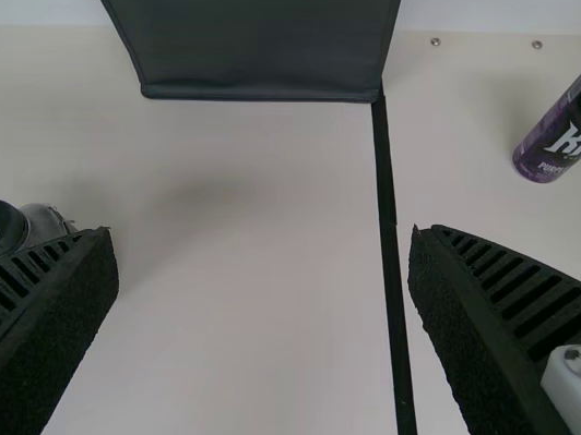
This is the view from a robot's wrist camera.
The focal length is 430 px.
Query: Can you tell how far the spot at column 233, row 107 is from the camera in centimeters? Round it.
Result: Approximately 53 cm.
Query: Camera-to-spot at column 445, row 21 range in centimeters? Round it.
Result: Approximately 57 cm.
Query: Checking: how far is the spot at column 323, row 168 from my camera right now in centimeters? Round it.
Result: Approximately 50 cm.
